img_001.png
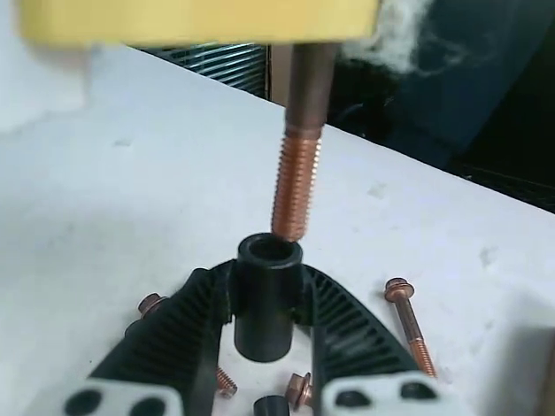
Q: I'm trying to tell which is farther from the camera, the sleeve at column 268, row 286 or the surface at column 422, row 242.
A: The surface at column 422, row 242
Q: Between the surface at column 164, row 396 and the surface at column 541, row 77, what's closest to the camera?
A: The surface at column 164, row 396
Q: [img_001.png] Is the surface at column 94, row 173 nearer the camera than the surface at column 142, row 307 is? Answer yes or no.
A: No
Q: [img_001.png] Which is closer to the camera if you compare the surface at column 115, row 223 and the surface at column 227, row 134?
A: The surface at column 115, row 223
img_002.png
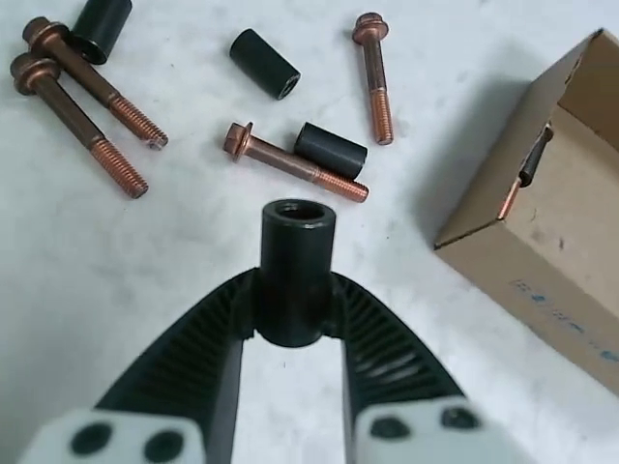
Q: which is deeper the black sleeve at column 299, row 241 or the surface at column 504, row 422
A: The surface at column 504, row 422
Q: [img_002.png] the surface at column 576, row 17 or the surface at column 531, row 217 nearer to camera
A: The surface at column 531, row 217
